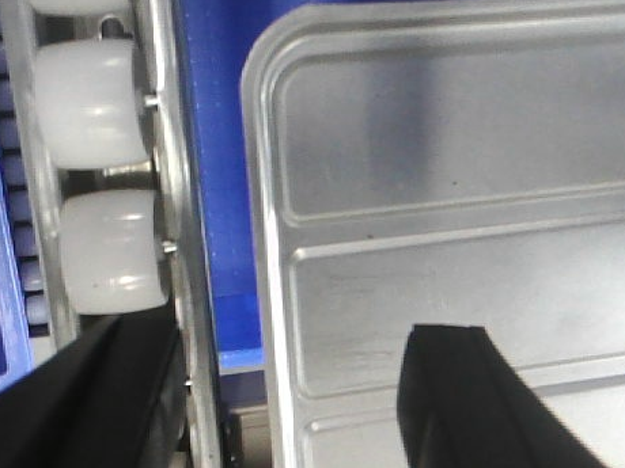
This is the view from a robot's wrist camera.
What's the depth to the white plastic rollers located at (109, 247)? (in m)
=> 0.161m
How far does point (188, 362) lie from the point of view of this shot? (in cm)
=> 18.0cm
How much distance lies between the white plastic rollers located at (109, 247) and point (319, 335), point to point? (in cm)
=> 5.6cm
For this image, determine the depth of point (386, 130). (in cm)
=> 16.0cm
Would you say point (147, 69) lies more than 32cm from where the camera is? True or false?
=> false
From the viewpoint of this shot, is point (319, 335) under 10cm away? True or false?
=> false
